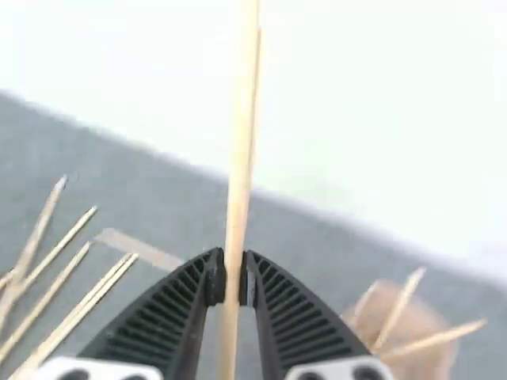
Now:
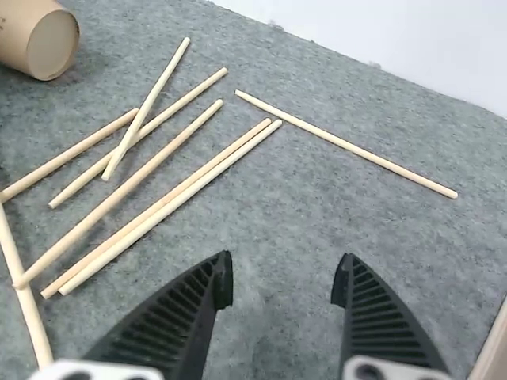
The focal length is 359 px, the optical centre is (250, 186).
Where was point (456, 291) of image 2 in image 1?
[256, 363]
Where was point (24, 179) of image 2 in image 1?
out of view
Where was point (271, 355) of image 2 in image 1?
out of view
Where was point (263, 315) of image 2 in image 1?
out of view
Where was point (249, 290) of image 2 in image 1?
out of view
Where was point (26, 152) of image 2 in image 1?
out of view
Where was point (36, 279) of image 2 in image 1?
out of view
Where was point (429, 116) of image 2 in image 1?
[256, 223]
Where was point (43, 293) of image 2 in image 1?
out of view
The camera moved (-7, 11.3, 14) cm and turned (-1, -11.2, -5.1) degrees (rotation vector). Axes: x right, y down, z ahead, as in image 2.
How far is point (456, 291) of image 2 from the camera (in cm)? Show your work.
In image 1: (256, 363)
Lens distortion: small
With the camera's turn undone = (256, 363) rotated by (1, 11.2, 5.1) degrees = (311, 361)
Disparity in x = 311 − 456 = -145 px
Pixels from centre = 311 − 250 = 61 px
Depth = (focal length × move right − pixels from centre × move ahead) ÷ disparity = (359 × (-7) − 61 × 14) ÷ (-145) = (-2513 − 854) ÷ (-145) = -3367 ÷ (-145) = 23.2 cm
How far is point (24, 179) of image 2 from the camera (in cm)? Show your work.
In image 1: out of view, so can't triangulate
Estimated depth ≈ 21.7 cm
